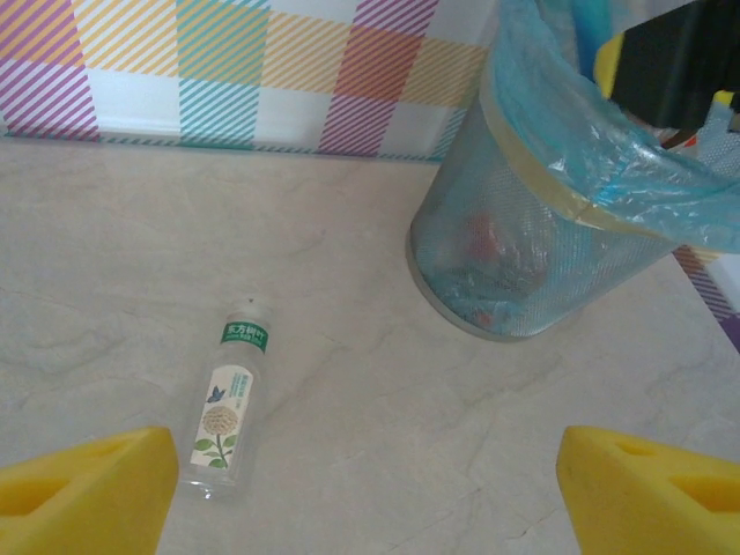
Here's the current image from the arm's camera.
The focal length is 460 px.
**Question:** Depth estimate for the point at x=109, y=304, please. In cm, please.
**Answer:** 41.1 cm

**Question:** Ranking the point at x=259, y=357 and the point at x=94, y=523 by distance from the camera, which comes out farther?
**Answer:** The point at x=259, y=357

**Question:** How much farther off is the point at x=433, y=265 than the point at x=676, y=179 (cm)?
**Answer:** 21.6 cm

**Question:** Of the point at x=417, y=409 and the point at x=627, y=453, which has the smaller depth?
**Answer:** The point at x=627, y=453

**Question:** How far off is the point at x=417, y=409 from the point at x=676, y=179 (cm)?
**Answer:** 29.0 cm

